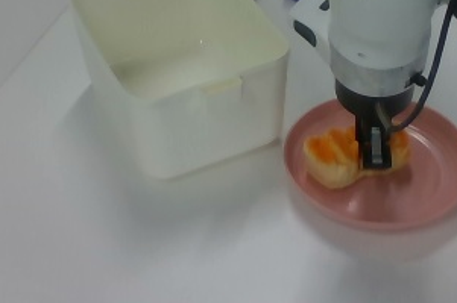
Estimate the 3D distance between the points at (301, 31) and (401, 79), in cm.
10.6
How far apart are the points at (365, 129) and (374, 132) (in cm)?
1.0
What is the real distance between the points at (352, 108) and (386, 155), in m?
0.059
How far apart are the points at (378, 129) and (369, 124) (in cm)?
1.4
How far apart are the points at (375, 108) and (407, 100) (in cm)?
3.4
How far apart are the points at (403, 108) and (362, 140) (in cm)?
7.6
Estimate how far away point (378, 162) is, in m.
0.866
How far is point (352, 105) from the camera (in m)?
0.848
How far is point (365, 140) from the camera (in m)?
0.912
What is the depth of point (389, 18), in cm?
70.8
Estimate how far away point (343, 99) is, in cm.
85.4
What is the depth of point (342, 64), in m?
0.792
